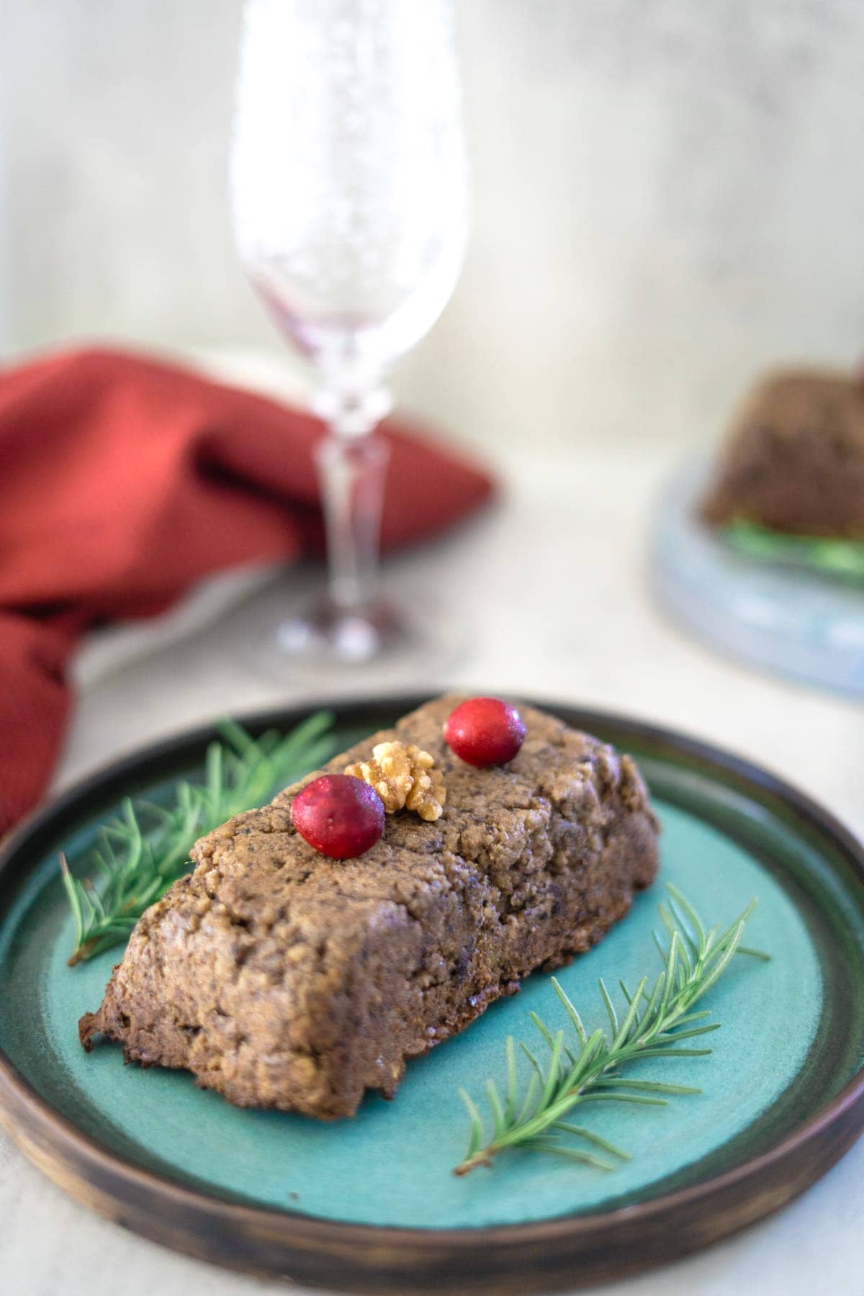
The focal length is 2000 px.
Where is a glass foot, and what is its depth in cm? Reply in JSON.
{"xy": [358, 648], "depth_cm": 58.1}
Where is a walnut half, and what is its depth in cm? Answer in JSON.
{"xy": [403, 779], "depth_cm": 39.7}
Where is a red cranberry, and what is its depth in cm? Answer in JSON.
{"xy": [338, 816], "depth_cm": 38.0}
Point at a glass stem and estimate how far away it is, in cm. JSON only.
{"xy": [354, 499], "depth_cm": 62.1}
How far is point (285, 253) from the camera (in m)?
0.510
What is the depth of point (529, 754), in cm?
42.3
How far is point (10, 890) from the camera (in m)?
0.426
